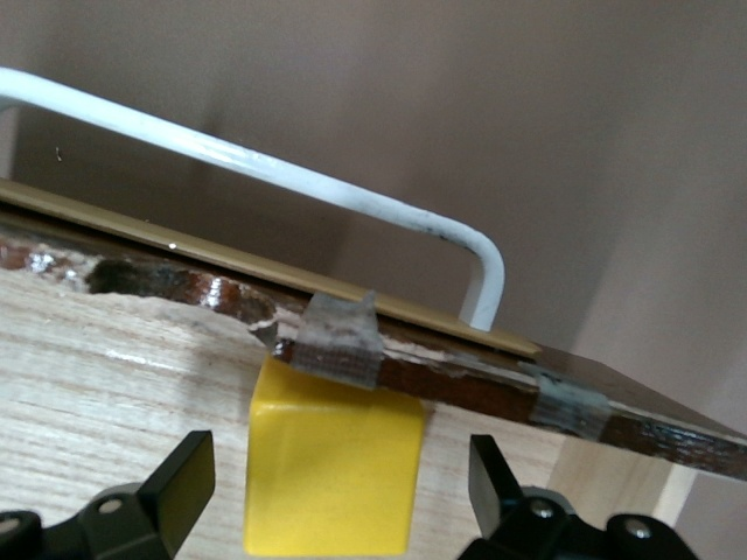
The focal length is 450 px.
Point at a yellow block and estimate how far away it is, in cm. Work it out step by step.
Location: (333, 446)
Edge pixels: (249, 454), (415, 477)
Size in the image = sqrt((415 - 249)**2 + (477 - 454)**2) = 168 px
Real size ~ 5.0 cm
Depth = focal length * real size / size in the image = 450 * 5.0 / 168 = 13.4 cm
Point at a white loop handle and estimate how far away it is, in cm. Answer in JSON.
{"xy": [19, 86], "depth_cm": 11.9}
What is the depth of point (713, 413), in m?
0.336
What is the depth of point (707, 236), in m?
0.303
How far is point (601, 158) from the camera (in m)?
0.282
